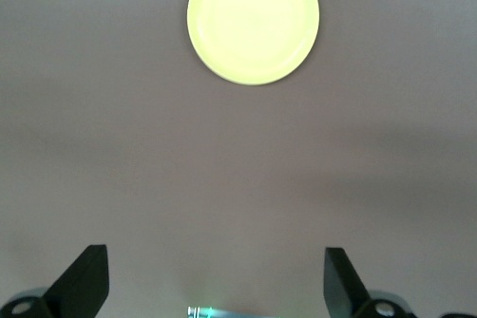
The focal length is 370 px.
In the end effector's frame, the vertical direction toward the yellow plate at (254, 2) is up.
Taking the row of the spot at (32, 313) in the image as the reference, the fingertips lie above it.
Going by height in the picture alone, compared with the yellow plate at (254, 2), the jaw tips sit lower.
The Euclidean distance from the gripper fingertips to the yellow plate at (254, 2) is 0.422m.
